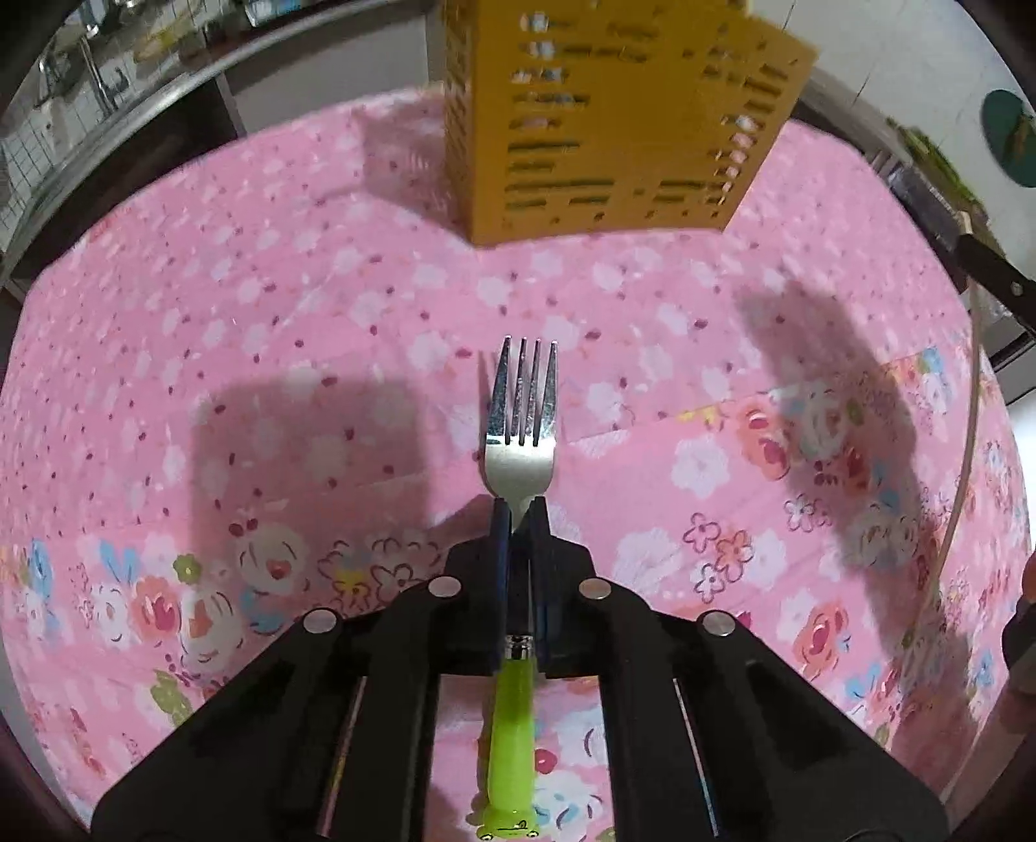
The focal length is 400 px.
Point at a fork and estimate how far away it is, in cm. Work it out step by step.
Location: (519, 448)
Endpoints: (518, 524), (523, 337)
Size in pixels = √((523 - 518)² + (524 - 337)²) = 187 px
Actual size ≈ 6.8 cm
Distance from the camera = focal length × actual size / size in pixels = 400 × 6.8 / 187 = 14.5 cm
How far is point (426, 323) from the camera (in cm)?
15.3
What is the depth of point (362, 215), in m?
0.17
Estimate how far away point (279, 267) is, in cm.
15.9
